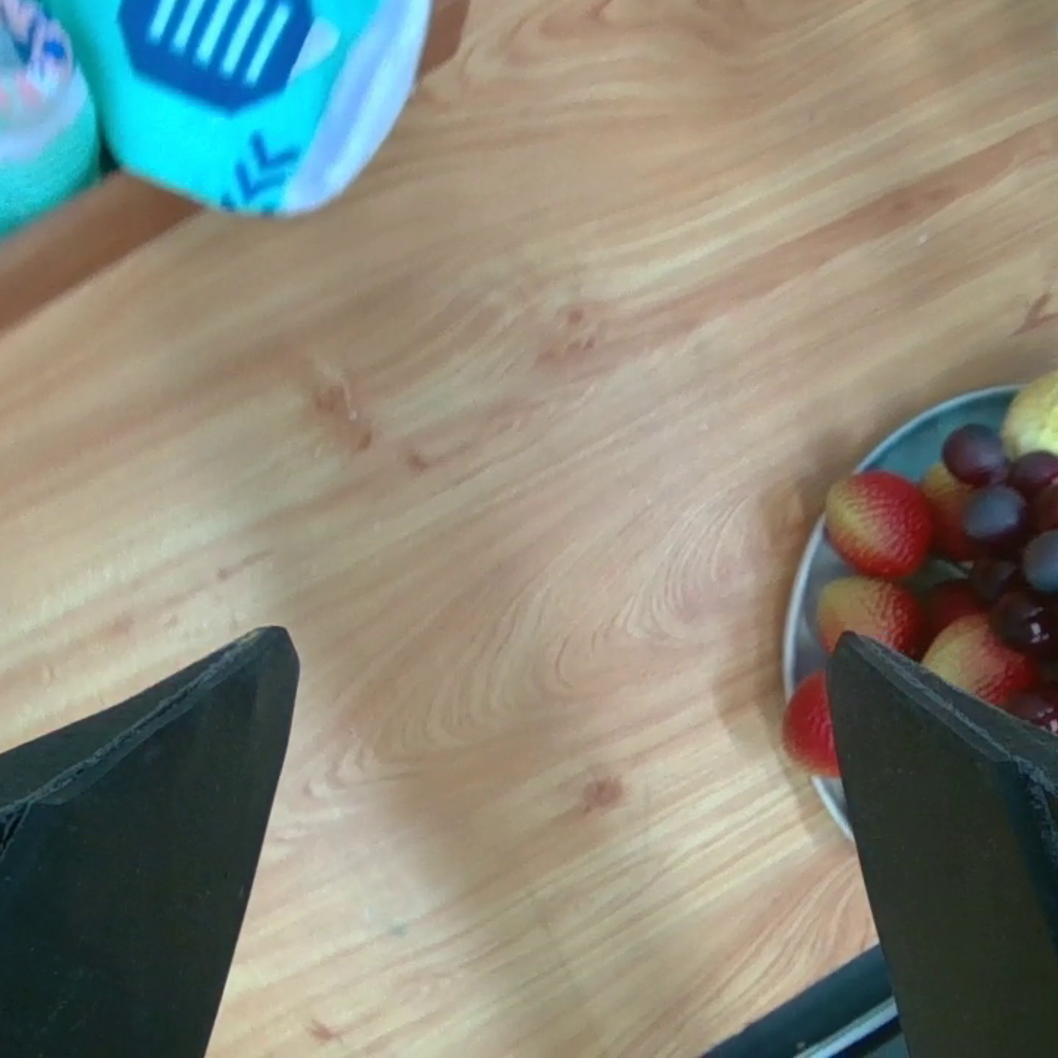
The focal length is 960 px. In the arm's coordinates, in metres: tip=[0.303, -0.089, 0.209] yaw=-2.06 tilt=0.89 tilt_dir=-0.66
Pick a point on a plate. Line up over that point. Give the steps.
Plate: pixel (807, 600)
Where the gripper would land: (455, 588)
Error right in the picture: about 0.131 m
Error up in the picture: about -0.004 m
Picture right, in the arm's axes = (cos(yaw), sin(yaw)) = (cos(-2.06), sin(-2.06)) = (-0.470, -0.883)
Picture up, in the arm's axes = (-sin(yaw), cos(yaw)) = (0.883, -0.470)
Move = error right * picture right + error up * picture up = 0.131 * (-0.470, -0.883) + (-0.004) * (0.883, -0.470) = (-0.065, -0.114) m
New position = tip + move = (0.303, -0.089) + (-0.065, -0.114) = (0.238, -0.203) m
Distance to move = sqrt((-0.065)^2 + (-0.114)^2) = 0.131 m
Lined up to begin with (within 0.02 m)? 0.131 >= 0.02, so no
